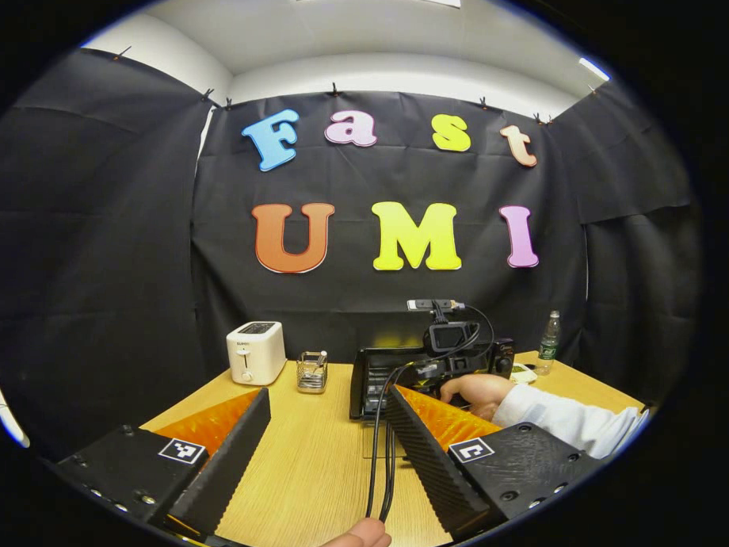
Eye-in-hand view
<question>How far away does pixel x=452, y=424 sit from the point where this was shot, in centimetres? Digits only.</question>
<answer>9.3</answer>
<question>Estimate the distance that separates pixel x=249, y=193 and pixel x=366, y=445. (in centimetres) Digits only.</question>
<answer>98.7</answer>
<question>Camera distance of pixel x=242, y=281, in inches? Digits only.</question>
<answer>33.5</answer>
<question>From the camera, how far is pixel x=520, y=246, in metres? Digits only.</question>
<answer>0.910</answer>
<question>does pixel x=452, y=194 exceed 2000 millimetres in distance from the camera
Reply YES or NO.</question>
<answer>NO</answer>
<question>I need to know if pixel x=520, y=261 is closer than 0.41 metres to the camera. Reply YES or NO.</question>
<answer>NO</answer>
